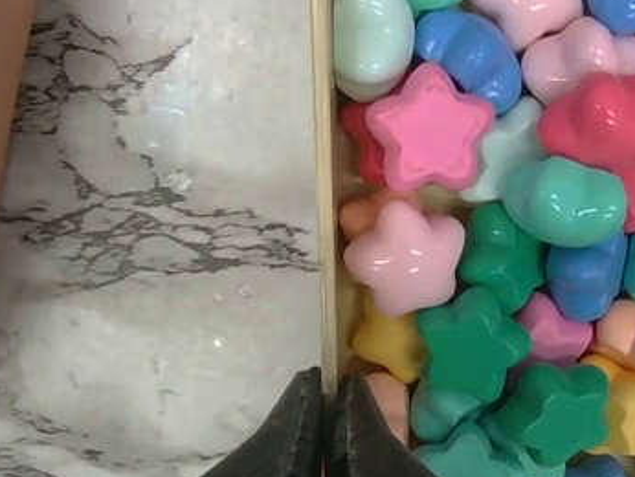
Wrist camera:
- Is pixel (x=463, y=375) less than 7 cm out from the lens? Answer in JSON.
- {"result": false}
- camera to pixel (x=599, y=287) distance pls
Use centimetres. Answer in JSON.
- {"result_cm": 14.3}
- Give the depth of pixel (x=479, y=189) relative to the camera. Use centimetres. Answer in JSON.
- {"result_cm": 14.3}
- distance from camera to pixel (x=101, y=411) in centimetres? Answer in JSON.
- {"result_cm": 18.4}
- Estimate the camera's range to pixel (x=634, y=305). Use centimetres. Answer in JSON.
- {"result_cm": 15.0}
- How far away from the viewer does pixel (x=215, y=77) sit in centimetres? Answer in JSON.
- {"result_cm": 16.5}
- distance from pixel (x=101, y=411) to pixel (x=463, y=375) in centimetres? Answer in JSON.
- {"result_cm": 9.5}
